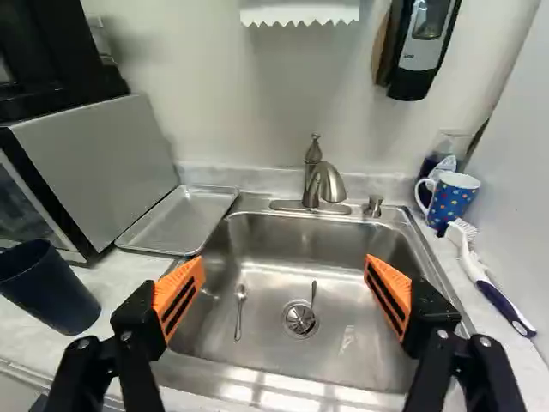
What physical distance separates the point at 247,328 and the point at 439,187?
0.64 m

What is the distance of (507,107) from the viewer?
43.6 cm

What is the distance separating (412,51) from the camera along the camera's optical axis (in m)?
0.42

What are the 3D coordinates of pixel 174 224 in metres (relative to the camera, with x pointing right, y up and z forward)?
(-0.323, -0.030, 0.610)

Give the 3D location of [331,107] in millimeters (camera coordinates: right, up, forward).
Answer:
(141, 309, 591)

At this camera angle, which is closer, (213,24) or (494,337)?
(494,337)

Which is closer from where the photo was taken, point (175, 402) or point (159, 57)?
point (175, 402)

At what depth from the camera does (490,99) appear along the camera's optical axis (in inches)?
19.92

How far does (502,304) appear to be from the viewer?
0.38 meters

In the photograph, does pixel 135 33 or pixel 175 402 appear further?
pixel 135 33

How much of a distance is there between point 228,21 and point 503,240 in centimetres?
82.0

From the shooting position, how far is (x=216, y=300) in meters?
0.60

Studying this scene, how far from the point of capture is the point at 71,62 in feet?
1.33

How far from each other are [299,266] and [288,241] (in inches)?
3.97

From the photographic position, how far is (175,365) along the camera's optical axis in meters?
0.33

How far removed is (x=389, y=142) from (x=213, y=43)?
57.1 centimetres

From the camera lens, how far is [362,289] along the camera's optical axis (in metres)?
0.66

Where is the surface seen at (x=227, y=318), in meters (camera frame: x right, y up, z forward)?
(-0.160, -0.303, 0.593)

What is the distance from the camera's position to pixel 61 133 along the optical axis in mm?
377

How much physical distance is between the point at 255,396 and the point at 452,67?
80.4 centimetres

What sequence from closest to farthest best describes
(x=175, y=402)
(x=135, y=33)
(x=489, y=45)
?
1. (x=175, y=402)
2. (x=489, y=45)
3. (x=135, y=33)

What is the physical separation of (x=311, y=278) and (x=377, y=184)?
0.38m

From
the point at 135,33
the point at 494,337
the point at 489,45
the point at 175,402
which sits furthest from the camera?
the point at 135,33
